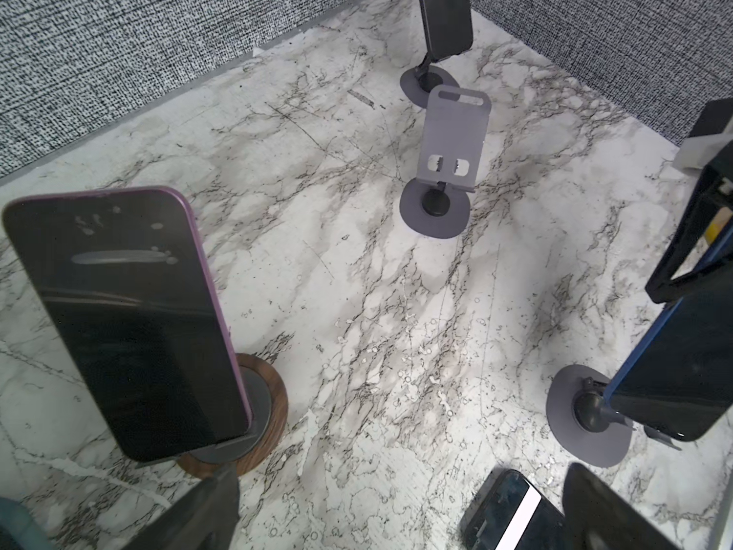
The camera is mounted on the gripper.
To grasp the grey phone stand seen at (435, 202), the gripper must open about 2.2 inches.
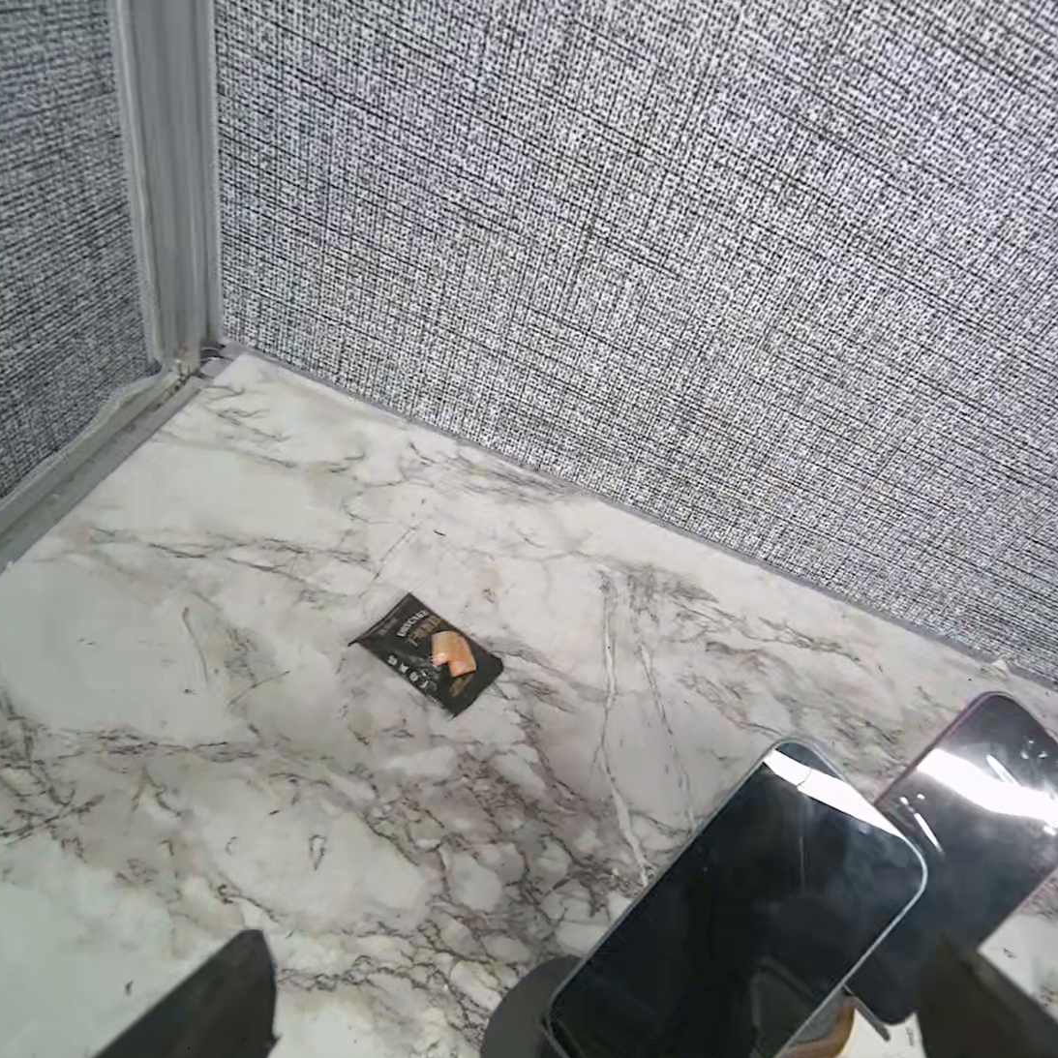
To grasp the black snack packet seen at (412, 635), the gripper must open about 1.6 inches.
